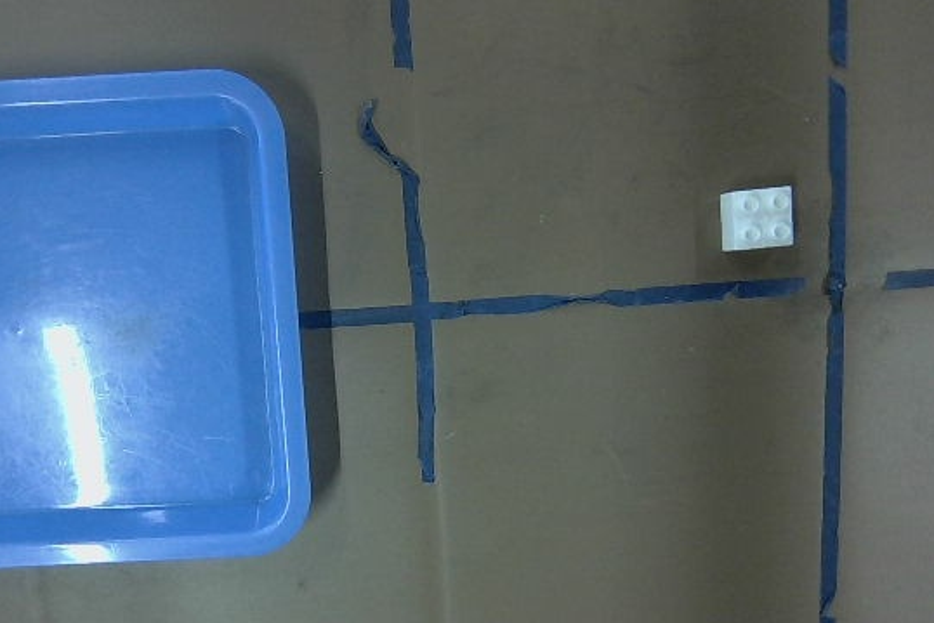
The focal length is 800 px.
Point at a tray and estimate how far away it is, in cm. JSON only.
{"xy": [75, 353], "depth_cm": 46.6}
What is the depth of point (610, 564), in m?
0.485
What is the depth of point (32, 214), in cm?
45.3
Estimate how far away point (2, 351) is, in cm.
46.6
